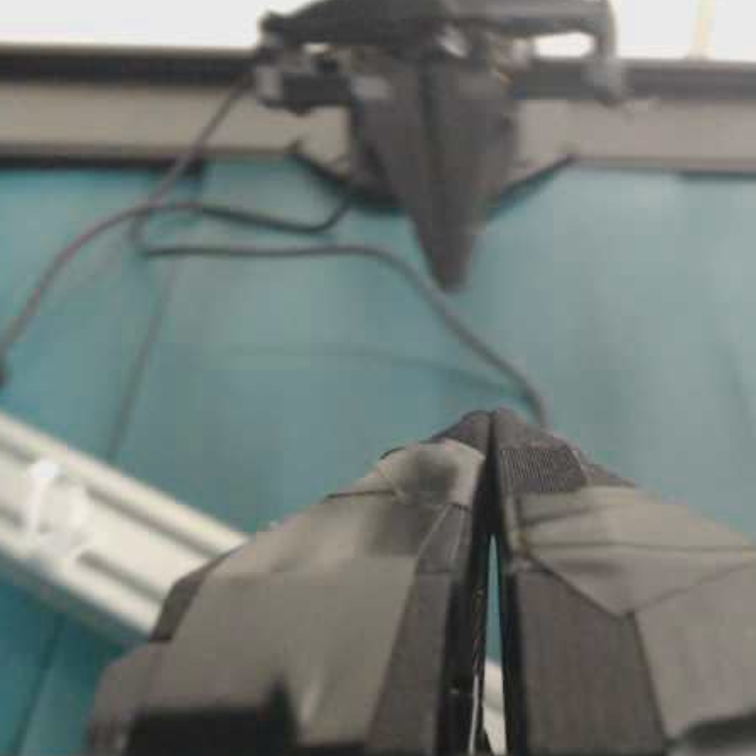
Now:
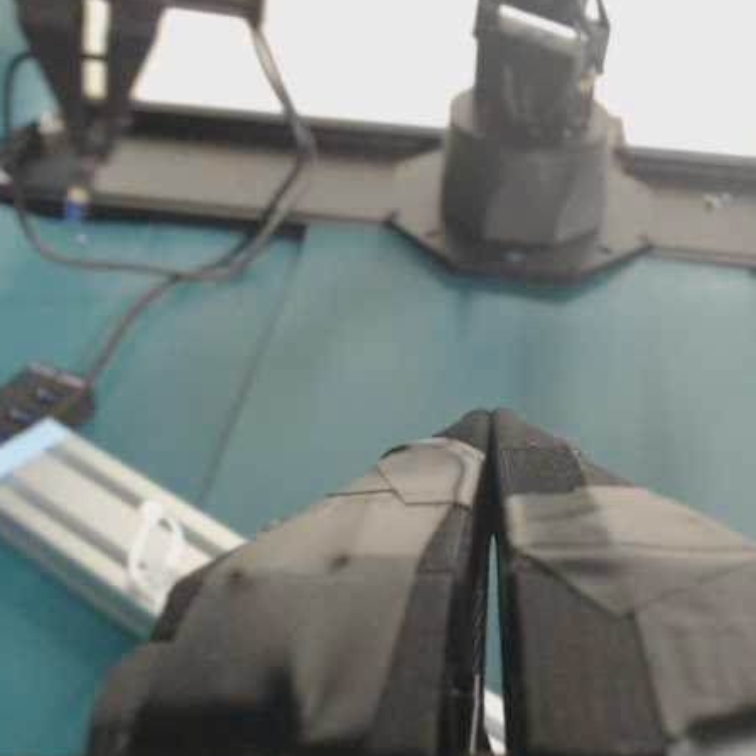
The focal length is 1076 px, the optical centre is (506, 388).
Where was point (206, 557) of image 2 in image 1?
[116, 520]
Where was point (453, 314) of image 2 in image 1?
[369, 243]
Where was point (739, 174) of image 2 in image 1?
[661, 78]
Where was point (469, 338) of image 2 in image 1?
[389, 266]
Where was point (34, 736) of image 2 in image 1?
out of view
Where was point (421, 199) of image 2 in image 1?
[326, 124]
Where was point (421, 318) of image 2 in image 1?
[335, 249]
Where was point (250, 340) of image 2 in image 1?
[152, 286]
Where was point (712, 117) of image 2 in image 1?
[630, 28]
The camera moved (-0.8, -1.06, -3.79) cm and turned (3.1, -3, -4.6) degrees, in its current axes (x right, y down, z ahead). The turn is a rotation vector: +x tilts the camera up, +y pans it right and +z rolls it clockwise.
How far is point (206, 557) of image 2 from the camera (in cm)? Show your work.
Match in image 1: (116, 520)
Lens distortion: small
Without the rotation = (116, 520) rotated by (-3.1, 3, 4.6) degrees = (165, 547)
Parallax in x = 165 - 206 = -41 px
Pixels from centre = 165 - 506 = -341 px
Depth = (focal length * move right - pixels from centre * move ahead) / parallax = (1076 * (-0.8) - (-341) * (-3.79)) / (-41) = (-860.8 - 1292.39) / (-41) = -2153.19 / (-41) = 52.5 cm
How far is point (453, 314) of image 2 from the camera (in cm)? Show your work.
Match in image 1: (369, 243)
Lens distortion: small
Without the rotation = (369, 243) rotated by (-3.1, 3, 4.6) degrees = (436, 294)
Parallax in y = 294 - 314 = -20 px
Pixels from centre = 294 - 388 = -94 px
Depth = (focal length * move down - pixels from centre * move ahead) / parallax = (1076 * (-1.06) - (-94) * (-3.79)) / (-20) = (-1140.56 - 356.26) / (-20) = -1496.82 / (-20) = 74.8 cm
